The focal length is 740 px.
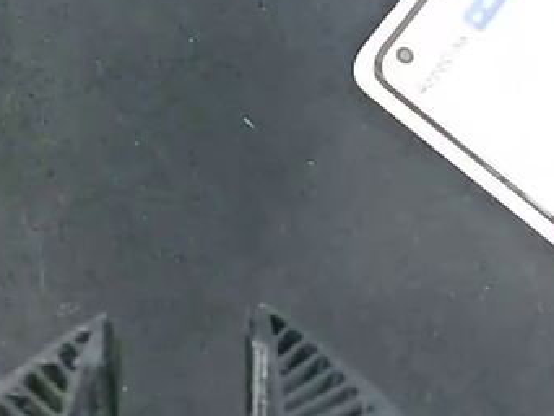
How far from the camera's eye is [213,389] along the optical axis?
7.18 inches

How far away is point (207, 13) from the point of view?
19.9cm

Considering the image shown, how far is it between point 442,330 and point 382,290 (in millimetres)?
19

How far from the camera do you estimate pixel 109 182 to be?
0.185 m

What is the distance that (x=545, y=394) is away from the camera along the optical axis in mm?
201

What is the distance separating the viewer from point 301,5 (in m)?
0.205

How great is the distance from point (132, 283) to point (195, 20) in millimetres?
72

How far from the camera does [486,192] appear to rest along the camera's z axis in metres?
0.208

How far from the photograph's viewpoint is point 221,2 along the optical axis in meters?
0.200

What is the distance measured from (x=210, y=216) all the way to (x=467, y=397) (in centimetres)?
8.1

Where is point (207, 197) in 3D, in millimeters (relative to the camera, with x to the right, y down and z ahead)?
(-18, -3, 190)

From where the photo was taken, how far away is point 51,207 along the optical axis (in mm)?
181

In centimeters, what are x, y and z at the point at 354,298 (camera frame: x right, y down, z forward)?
(2.0, 2.3, 19.5)

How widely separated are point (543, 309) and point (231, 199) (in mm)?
87

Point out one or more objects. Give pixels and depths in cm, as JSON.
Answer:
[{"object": "phone", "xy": [551, 124], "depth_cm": 21.6}]
